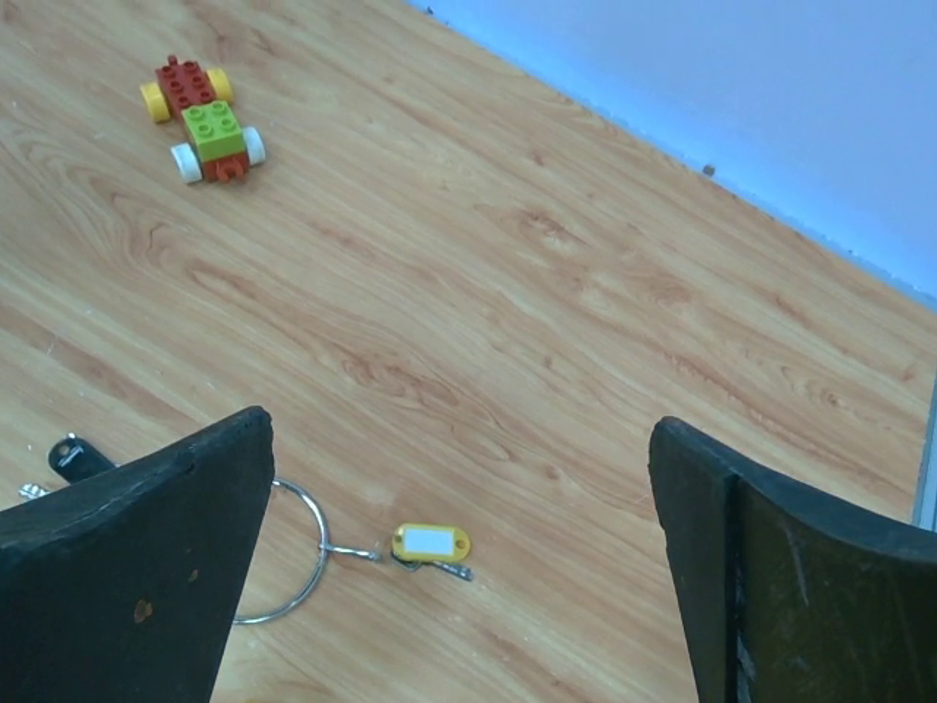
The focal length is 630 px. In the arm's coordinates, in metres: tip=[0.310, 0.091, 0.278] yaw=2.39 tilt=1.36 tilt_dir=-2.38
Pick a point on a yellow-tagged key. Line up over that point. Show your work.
Yellow-tagged key: pixel (425, 542)
Spot straight below the gripper: (377, 576)
Offset right in the image ~ 0.027 m
Offset up in the image ~ 0.020 m
Image right, in the arm's axes = (cos(yaw), sin(yaw)) = (cos(2.39), sin(2.39)) = (-0.731, 0.683)
Image up, in the arm's axes = (-sin(yaw), cos(yaw)) = (-0.683, -0.731)
Move = offset right * image right + offset up * image up = 0.027 * (-0.731, 0.683) + 0.020 * (-0.683, -0.731) = (-0.033, 0.004) m
Goal = tip + move = (0.310, 0.091) + (-0.033, 0.004) = (0.277, 0.095) m
Length of the move = sqrt((-0.033)**2 + 0.004**2) = 0.033 m
Lined up before moving (within 0.02 m)? 0.033 >= 0.02, so no
